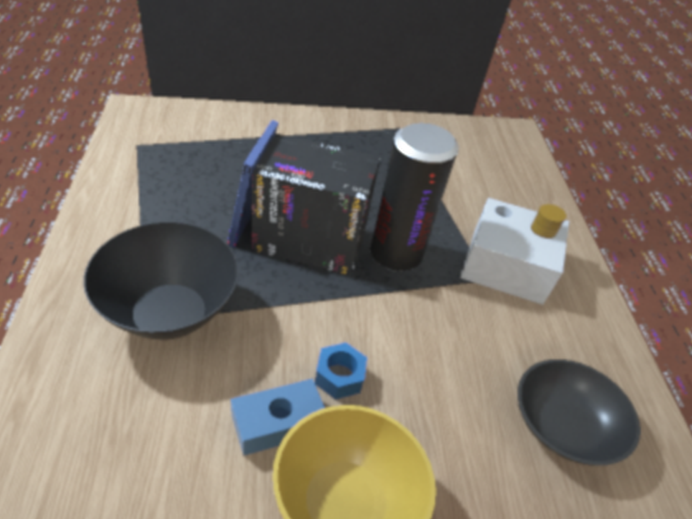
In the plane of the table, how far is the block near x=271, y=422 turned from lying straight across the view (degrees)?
approximately 22 degrees
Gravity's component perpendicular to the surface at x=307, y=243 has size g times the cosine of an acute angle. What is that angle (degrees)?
approximately 90 degrees
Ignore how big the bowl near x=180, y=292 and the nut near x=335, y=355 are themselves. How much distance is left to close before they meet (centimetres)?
approximately 8.5 centimeters
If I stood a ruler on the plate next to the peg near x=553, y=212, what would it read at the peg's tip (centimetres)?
approximately 2.2 centimeters
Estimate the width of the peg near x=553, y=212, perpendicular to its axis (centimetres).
approximately 2.5 centimeters
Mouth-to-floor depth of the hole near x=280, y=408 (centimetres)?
approximately 1.5 centimeters
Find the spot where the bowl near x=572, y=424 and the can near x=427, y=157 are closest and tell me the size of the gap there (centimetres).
approximately 14.5 centimeters
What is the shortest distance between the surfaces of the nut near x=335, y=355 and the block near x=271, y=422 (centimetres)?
approximately 0.9 centimeters
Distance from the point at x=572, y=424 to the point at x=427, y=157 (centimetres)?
approximately 24.1 centimeters
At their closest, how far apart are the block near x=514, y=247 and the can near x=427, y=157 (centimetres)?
approximately 4.0 centimeters
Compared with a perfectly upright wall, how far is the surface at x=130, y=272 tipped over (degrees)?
approximately 34 degrees
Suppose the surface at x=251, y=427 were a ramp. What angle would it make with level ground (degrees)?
approximately 1 degree
